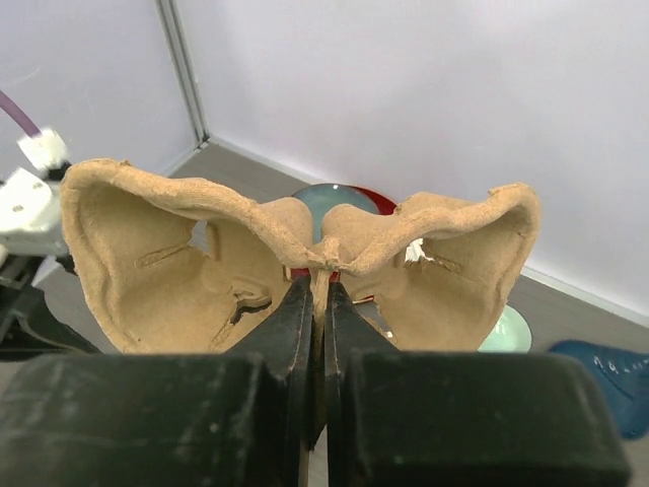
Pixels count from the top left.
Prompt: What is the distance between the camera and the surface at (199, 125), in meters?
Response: 1.027 meters

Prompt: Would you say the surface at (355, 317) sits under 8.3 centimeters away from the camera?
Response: No

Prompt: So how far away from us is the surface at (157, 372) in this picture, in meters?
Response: 0.033 meters

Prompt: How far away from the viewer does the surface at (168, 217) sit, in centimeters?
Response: 16.0 centimeters

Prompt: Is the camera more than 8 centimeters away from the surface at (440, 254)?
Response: Yes

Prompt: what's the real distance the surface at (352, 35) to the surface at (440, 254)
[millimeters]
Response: 607 millimeters

